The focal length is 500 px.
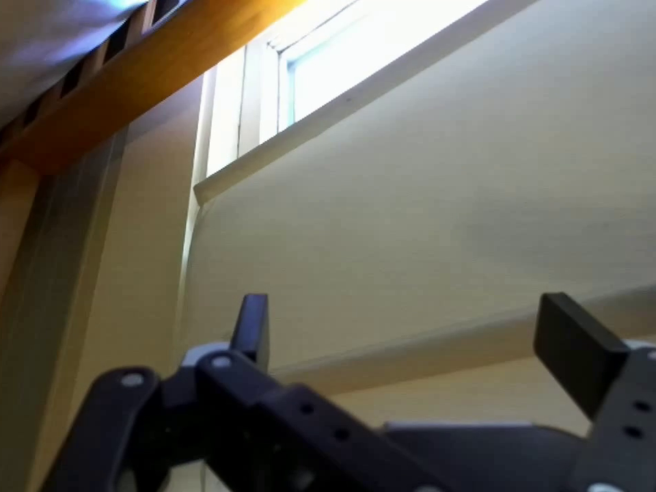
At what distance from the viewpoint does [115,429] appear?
9.1 cm

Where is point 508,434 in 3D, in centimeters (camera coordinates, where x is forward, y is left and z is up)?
(9.4, -3.3, -3.5)

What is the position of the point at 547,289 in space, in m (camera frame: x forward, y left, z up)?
(0.260, -0.112, -0.022)

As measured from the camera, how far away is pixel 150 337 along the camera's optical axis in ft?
1.545

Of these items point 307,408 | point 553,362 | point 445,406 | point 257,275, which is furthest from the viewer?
point 257,275

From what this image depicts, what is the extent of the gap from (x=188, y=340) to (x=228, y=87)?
1.313 feet

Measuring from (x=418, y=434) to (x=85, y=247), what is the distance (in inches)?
26.03

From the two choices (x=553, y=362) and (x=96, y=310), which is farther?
(x=96, y=310)

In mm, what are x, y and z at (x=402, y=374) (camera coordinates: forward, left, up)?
(286, -42, -73)

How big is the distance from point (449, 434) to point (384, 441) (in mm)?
19

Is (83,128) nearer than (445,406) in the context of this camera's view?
No

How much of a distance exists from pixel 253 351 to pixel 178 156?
1.707ft

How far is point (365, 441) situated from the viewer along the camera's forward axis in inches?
3.26

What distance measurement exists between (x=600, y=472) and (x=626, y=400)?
26 millimetres

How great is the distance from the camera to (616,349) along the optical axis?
4.98 inches

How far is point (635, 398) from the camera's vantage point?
0.314 ft

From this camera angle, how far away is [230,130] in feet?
2.144

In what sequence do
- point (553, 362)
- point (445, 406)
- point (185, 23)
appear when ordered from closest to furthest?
point (553, 362) → point (445, 406) → point (185, 23)

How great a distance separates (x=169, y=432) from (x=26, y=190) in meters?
0.686

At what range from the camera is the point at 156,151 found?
640mm

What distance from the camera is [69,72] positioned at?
28.14 inches

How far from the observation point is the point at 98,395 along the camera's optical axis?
3.98 inches
